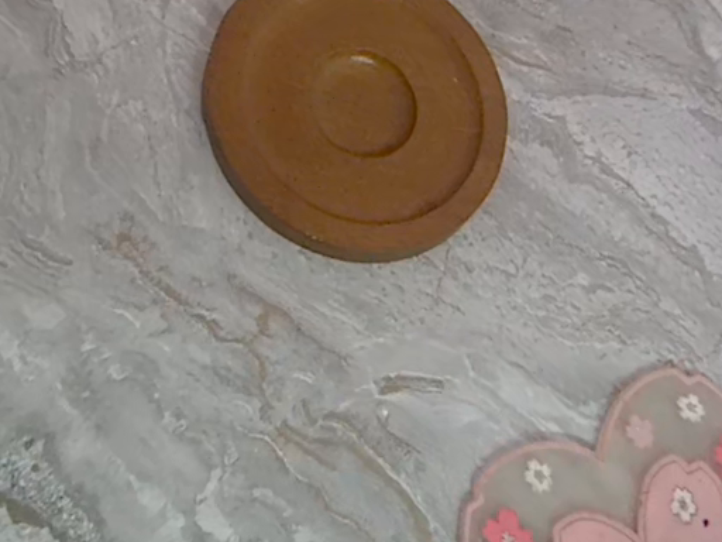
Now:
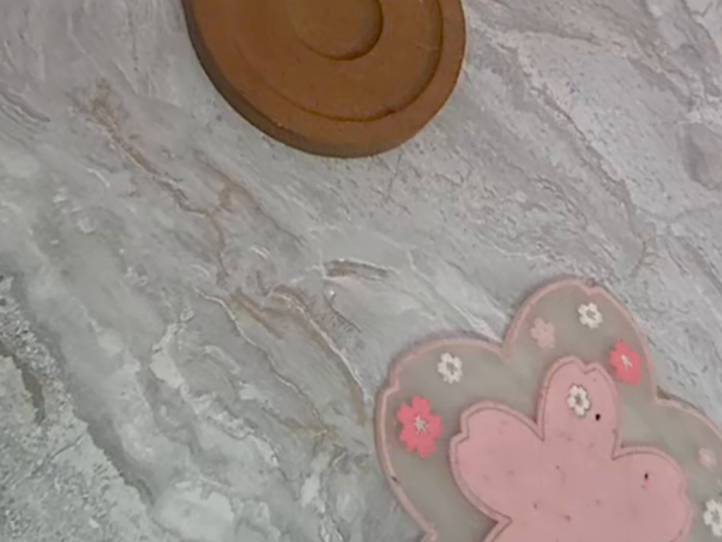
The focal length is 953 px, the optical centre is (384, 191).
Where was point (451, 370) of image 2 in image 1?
[540, 478]
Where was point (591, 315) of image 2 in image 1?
[692, 407]
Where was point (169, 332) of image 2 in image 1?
[214, 478]
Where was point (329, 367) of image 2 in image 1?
[388, 497]
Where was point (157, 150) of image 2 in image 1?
[187, 280]
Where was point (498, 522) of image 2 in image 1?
out of view
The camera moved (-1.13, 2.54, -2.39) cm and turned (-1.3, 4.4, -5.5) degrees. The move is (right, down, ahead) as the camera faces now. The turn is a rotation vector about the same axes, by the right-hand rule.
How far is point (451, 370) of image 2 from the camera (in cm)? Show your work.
In image 1: (540, 478)
Lens distortion: small, but non-square pixels can throw off triangulation
Depth ≈ 34.0 cm
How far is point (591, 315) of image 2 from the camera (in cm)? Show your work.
In image 1: (692, 407)
Lens distortion: small, but non-square pixels can throw off triangulation
Depth ≈ 37.2 cm
